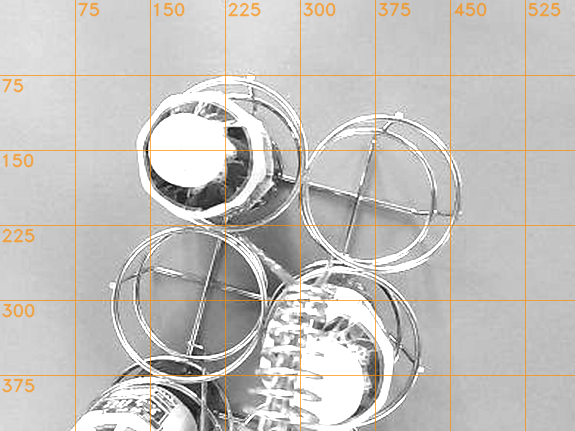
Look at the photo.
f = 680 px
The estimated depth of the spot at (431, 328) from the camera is 0.496 m.
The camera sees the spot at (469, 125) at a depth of 0.497 m.
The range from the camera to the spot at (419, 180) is 0.497 m.
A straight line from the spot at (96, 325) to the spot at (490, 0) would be 0.368 m long.
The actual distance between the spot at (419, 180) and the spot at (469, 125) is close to 0.053 m.
